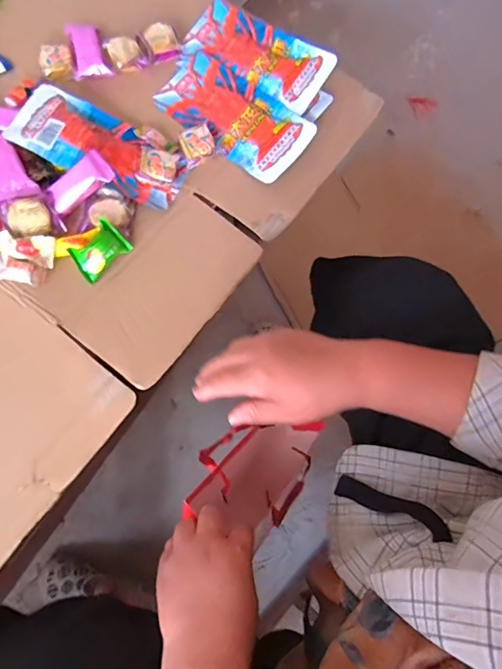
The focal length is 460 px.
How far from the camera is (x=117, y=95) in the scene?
585 millimetres

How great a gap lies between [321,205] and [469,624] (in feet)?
3.139

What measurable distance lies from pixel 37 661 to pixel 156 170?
499 millimetres

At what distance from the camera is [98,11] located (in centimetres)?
63.8

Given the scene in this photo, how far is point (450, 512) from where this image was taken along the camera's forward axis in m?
0.449

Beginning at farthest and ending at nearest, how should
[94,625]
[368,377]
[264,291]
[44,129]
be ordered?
[264,291] > [44,129] > [94,625] > [368,377]

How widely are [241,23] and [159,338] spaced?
44.7 cm

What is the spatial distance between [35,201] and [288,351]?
1.049 ft

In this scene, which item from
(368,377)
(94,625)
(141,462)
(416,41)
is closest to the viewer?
(368,377)

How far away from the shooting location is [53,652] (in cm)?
41.1

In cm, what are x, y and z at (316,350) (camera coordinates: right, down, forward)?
(5.8, 1.4, 40.4)

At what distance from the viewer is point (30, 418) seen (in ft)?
1.510

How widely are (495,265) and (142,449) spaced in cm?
86.1

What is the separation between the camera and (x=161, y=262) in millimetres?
517

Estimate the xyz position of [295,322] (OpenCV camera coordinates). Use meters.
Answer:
(0.100, -0.027, 1.015)

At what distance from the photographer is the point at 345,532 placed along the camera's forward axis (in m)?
0.474

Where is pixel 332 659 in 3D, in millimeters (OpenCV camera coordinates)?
(62, 248, 347)

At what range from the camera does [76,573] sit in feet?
2.567

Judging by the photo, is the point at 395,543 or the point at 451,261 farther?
the point at 451,261

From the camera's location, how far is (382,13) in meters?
1.276

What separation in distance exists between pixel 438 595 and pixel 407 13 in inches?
59.03

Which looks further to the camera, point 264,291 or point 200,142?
point 264,291
